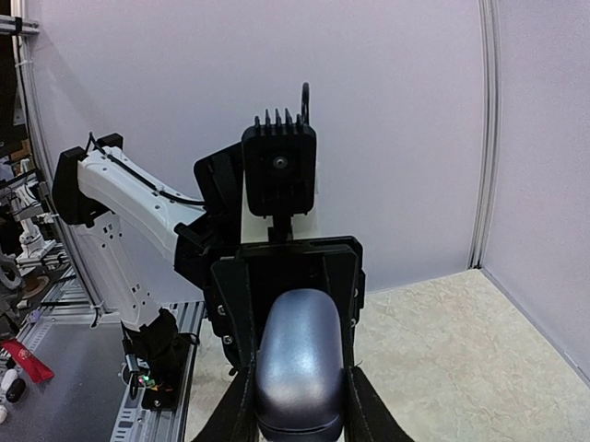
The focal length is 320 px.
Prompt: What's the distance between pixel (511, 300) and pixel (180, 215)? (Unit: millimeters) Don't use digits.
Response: seven hundred twelve millimetres

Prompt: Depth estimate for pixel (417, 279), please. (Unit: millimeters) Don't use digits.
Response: seven hundred eighty millimetres

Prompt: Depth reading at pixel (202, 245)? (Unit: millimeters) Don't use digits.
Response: two hundred eighty-three millimetres

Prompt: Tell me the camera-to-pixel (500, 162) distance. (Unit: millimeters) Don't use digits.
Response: six hundred twenty-eight millimetres

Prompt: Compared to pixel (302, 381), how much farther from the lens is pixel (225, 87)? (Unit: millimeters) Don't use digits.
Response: four hundred seventy-six millimetres

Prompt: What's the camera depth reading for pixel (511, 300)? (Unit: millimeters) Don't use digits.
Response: six hundred millimetres

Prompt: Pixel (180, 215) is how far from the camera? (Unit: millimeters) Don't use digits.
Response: three hundred twelve millimetres

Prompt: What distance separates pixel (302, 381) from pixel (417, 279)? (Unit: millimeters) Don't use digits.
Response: seven hundred eighty millimetres

